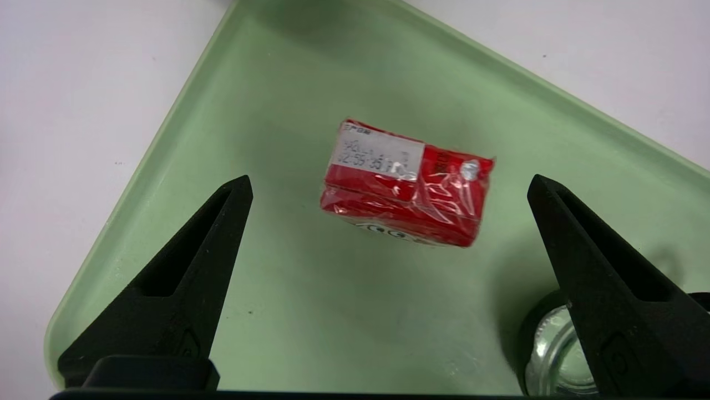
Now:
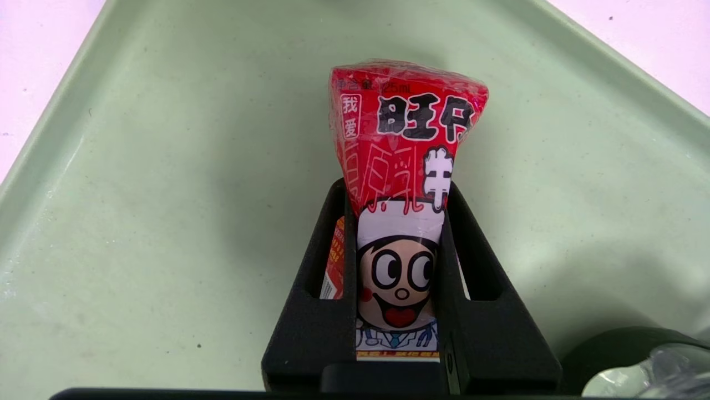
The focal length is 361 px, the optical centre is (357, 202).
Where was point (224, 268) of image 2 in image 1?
[268, 252]
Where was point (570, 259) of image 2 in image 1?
[530, 235]
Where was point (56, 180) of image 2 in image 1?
[152, 193]
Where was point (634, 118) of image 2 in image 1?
[567, 126]
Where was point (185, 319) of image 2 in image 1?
[240, 292]
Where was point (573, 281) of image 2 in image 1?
[534, 253]
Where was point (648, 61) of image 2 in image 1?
[573, 85]
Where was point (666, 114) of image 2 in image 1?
[590, 122]
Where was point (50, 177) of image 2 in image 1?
[148, 191]
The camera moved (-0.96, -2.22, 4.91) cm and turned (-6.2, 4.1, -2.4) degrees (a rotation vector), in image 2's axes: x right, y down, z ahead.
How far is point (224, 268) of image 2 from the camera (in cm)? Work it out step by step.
In image 1: (268, 252)
Lens distortion: small
Corrected for the turn = (268, 252) rotated by (6.2, -4.1, 2.4) degrees = (240, 209)
Disparity in y = 209 - 268 = -59 px
Pixels from centre = 209 - 202 = 7 px
Depth = (focal length * move down - pixels from centre * move ahead) / disparity = (361 * (-2.22) - 7 * 4.91) / (-59) = (-801.42 - 34.37) / (-59) = -835.79 / (-59) = 14.2 cm
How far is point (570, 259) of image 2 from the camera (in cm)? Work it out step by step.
In image 1: (530, 235)
Lens distortion: small
Corrected for the turn = (530, 235) rotated by (6.2, -4.1, 2.4) degrees = (498, 202)
Disparity in x = 498 - 570 = -72 px
Pixels from centre = 498 - 357 = 141 px
Depth = (focal length * move right - pixels from centre * move ahead) / disparity = (361 * (-0.96) - 141 * 4.91) / (-72) = (-346.56 - 692.31) / (-72) = -1038.87 / (-72) = 14.4 cm
